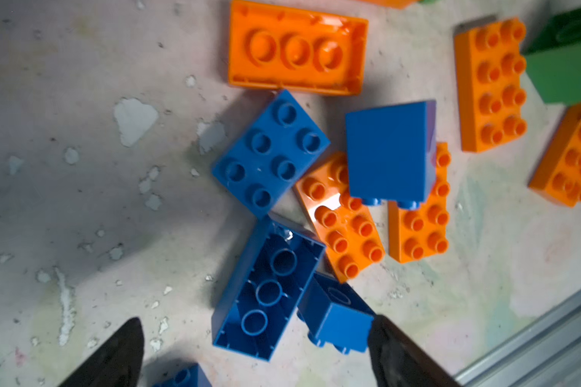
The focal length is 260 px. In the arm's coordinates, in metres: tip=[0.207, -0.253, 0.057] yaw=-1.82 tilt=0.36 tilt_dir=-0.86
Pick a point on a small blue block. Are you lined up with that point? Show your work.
Small blue block: pixel (334, 317)
Where the gripper would land: (239, 280)
Error right in the image ~ 0.044 m
Error up in the image ~ -0.017 m
Image right, in the arm's axes = (cos(yaw), sin(yaw)) = (cos(-1.82), sin(-1.82)) = (-0.247, -0.969)
Image up, in the arm's axes = (-sin(yaw), cos(yaw)) = (0.969, -0.247)
Move = error right * image right + error up * image up = 0.044 * (-0.247, -0.969) + (-0.017) * (0.969, -0.247) = (-0.027, -0.038) m
Target = tip + move = (0.207, -0.253) + (-0.027, -0.038) = (0.180, -0.291) m
Distance to move = sqrt((-0.027)**2 + (-0.038)**2) = 0.047 m
Lined up (within 0.02 m)? 0.047 >= 0.02, so no
